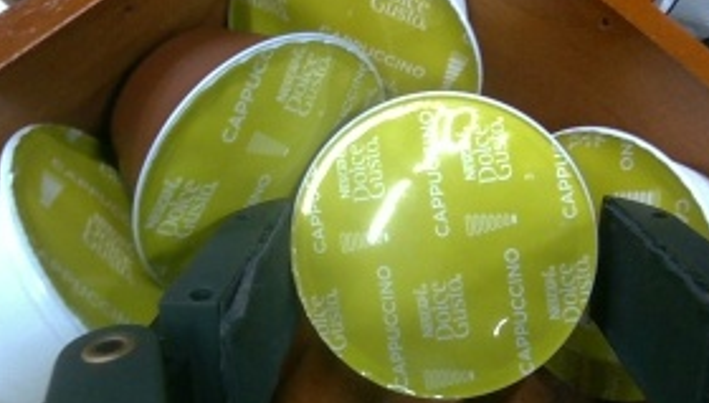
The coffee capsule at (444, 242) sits 0.081m from the camera.
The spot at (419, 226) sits 0.081m from the camera.
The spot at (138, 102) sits 0.094m from the camera.
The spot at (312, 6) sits 0.104m from the camera.
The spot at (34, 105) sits 0.088m from the camera.
